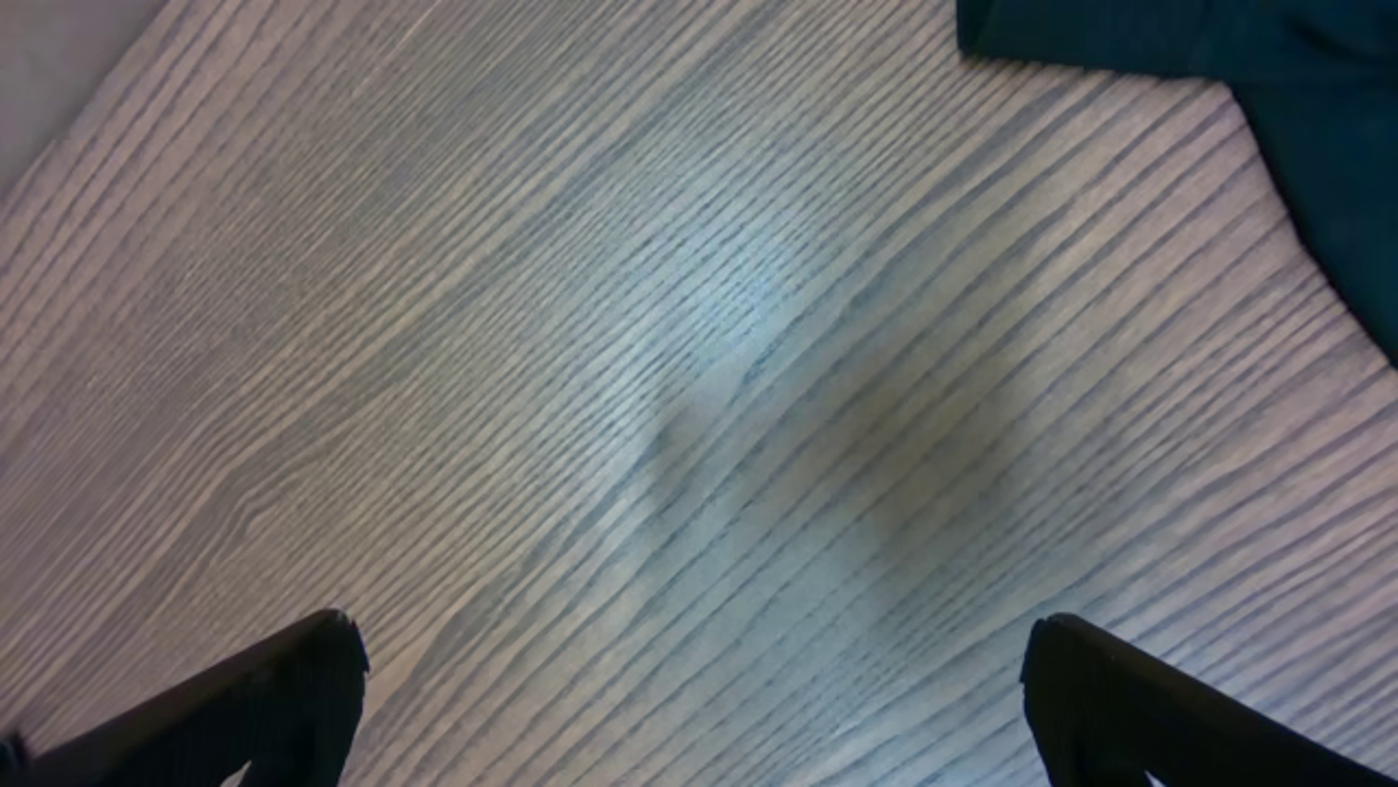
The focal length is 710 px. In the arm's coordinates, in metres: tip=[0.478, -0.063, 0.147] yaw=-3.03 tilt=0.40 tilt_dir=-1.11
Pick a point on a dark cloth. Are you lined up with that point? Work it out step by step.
Dark cloth: pixel (1302, 53)
Going straight down, the gripper lands at: (757, 467)
Gap right in the image: about 0.160 m
Gap up in the image: about 0.130 m
Image right, in the arm's axes = (cos(yaw), sin(yaw)) = (cos(-3.03), sin(-3.03)) = (-0.994, -0.111)
Image up, in the arm's axes = (-sin(yaw), cos(yaw)) = (0.111, -0.994)
Move = gap right * image right + gap up * image up = 0.160 * (-0.994, -0.111) + 0.130 * (0.111, -0.994) = (-0.145, -0.147) m
New position = tip + move = (0.478, -0.063) + (-0.145, -0.147) = (0.333, -0.210) m
Length of the move = sqrt((-0.145)^2 + (-0.147)^2) = 0.206 m
Lined up (within 0.02 m)? 0.206 >= 0.02, so no
